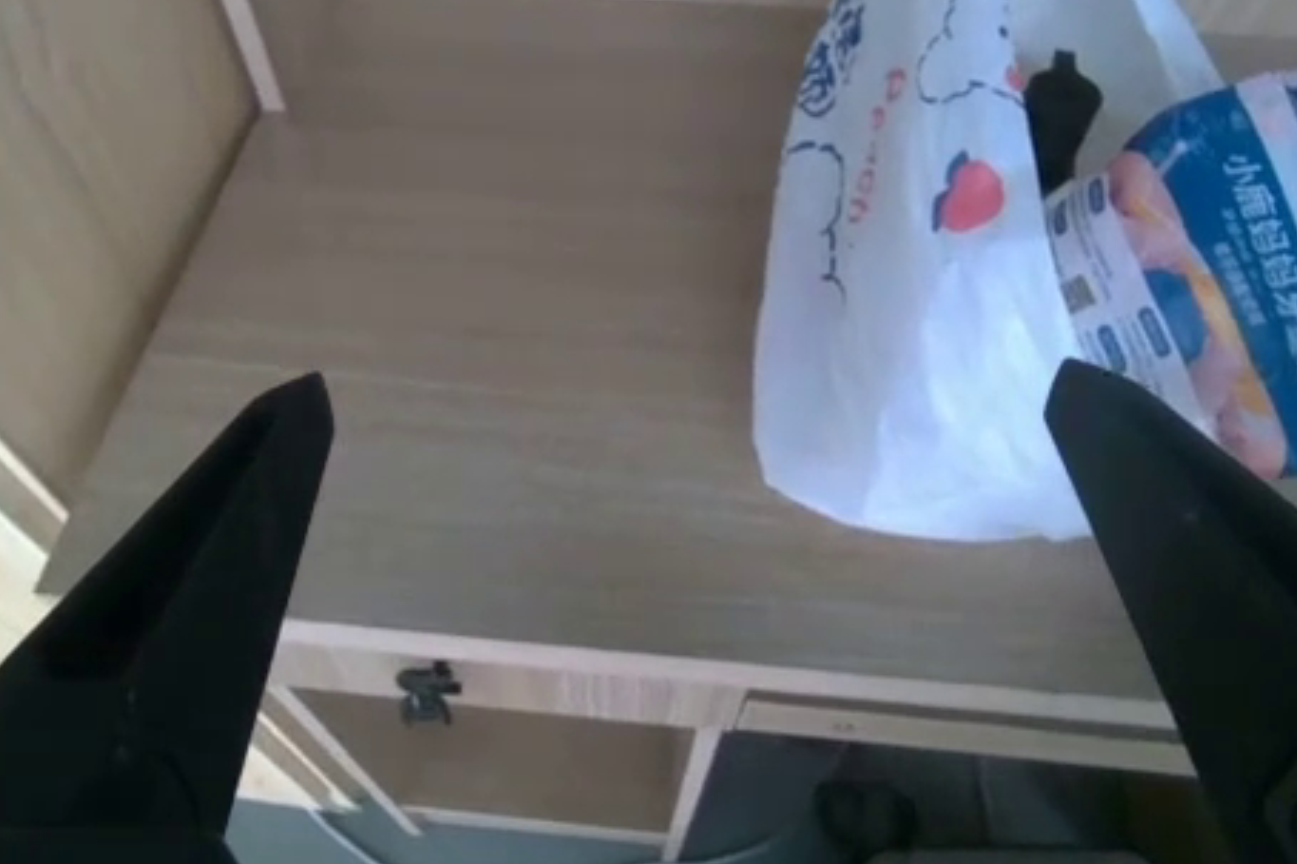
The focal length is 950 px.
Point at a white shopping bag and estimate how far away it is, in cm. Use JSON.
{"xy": [913, 323], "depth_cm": 33.6}
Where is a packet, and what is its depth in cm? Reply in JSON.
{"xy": [1230, 289], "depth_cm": 33.3}
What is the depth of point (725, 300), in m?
0.49
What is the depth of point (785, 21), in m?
0.63
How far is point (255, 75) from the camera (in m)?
0.55
